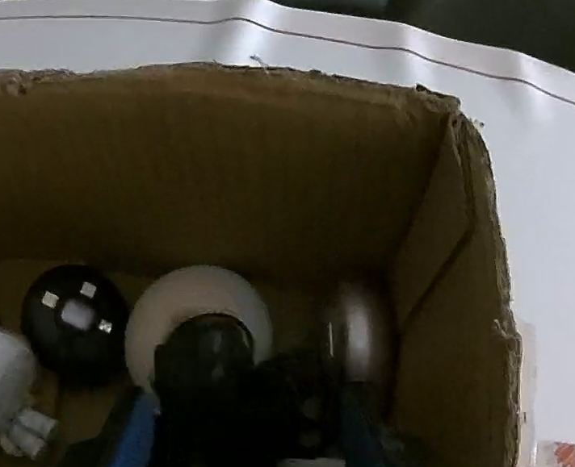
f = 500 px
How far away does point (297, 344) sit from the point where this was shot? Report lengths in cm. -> 24 centimetres, roughly.
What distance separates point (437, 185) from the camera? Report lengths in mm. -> I'd estimate 152 millimetres.
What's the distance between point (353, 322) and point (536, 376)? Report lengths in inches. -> Straight line: 5 inches.
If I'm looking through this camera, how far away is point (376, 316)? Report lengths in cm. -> 20 centimetres.
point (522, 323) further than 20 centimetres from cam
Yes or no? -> Yes
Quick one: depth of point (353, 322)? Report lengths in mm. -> 199 millimetres.
